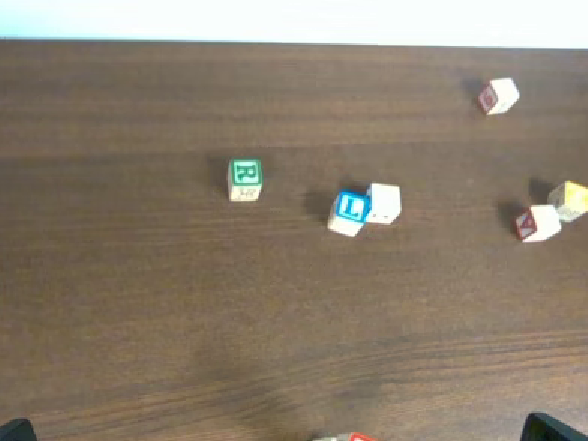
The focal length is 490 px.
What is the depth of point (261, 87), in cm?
55.7
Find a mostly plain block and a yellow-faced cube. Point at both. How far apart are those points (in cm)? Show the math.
Mostly plain block: pixel (384, 203), depth ≈ 49.7 cm
Yellow-faced cube: pixel (570, 198), depth ≈ 54.9 cm
Difference across the image ≈ 22.3 cm
Depth difference = 54.9 - 49.7 = 5.2 cm
Straight-line distance = sqrt(difference across the image^2 + depth difference^2) = sqrt(22.3^2 + 5.2^2) = 22.9 cm
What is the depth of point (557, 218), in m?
0.53
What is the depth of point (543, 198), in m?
0.58
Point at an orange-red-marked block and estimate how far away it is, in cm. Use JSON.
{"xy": [498, 98], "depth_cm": 58.8}
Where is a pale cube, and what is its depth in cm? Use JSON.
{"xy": [536, 222], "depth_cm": 52.7}
